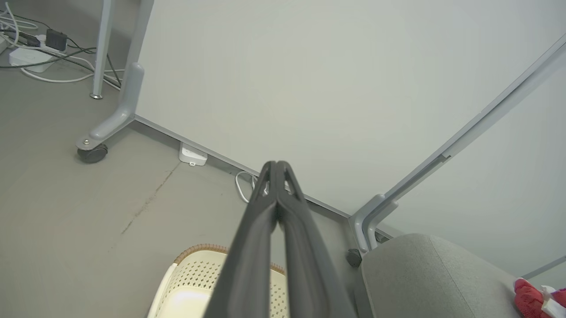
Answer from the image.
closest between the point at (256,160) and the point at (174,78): The point at (174,78).
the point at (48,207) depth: 0.453 m.
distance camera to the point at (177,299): 0.453 m.
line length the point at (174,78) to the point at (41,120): 0.405 m.
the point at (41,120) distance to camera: 0.591 m.
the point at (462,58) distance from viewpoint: 0.585 m.
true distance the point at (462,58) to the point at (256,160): 0.699 m.
